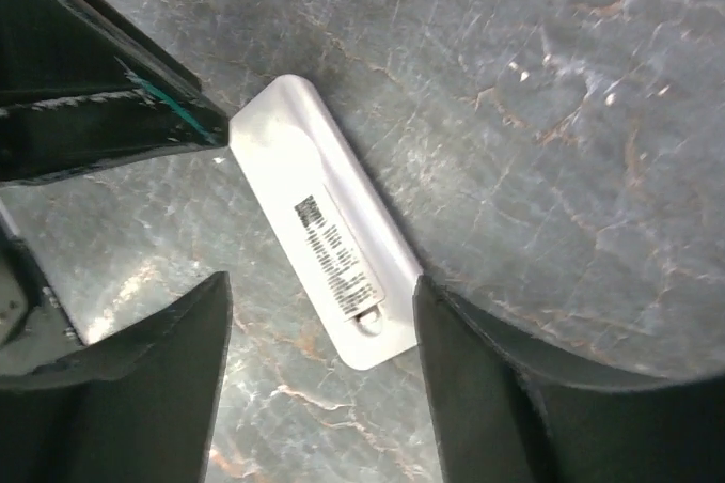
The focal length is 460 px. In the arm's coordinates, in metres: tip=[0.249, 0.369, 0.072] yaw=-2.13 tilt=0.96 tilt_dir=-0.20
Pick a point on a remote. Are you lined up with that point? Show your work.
Remote: pixel (326, 238)
Where the gripper would land if it went straight down: (369, 268)
Gap right in the image: about -0.019 m
Gap up in the image: about 0.012 m
Image right, in the arm's axes = (cos(yaw), sin(yaw)) = (cos(-2.13), sin(-2.13)) = (-0.531, -0.848)
Image up, in the arm's axes = (-sin(yaw), cos(yaw)) = (0.848, -0.531)
Move = gap right * image right + gap up * image up = -0.019 * (-0.531, -0.848) + 0.012 * (0.848, -0.531) = (0.020, 0.010) m
New position = tip + move = (0.249, 0.369) + (0.020, 0.010) = (0.269, 0.379) m
Distance to move = sqrt(0.020^2 + 0.010^2) = 0.022 m
Lined up (within 0.02 m)? 0.022 >= 0.02, so no
